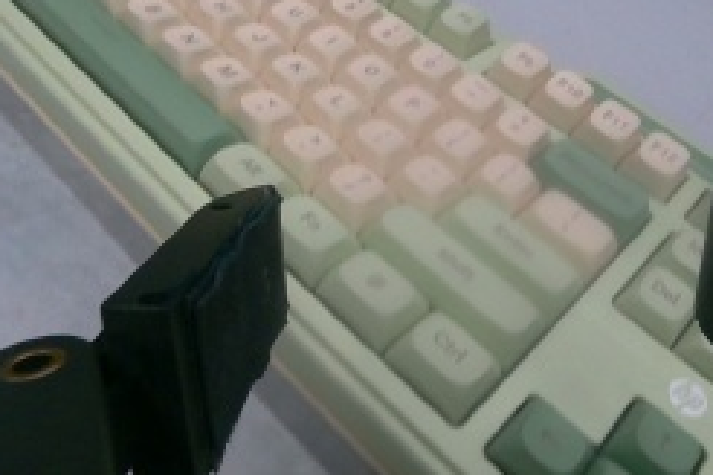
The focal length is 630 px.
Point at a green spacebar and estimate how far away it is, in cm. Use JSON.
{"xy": [137, 79], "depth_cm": 17.8}
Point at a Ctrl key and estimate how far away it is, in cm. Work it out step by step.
Location: (442, 360)
Edge pixels: (411, 331), (481, 401)
Size in the image = sqrt((481 - 411)^2 + (401 - 331)^2) = 99 px
True size: about 2.2 cm
Depth = focal length * true size / size in the image = 630 * 2.2 / 99 = 14.0 cm
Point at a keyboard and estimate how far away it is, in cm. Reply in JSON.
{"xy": [236, 50], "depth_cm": 19.9}
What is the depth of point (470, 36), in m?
0.22
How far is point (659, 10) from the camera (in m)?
0.37
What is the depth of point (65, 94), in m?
0.18
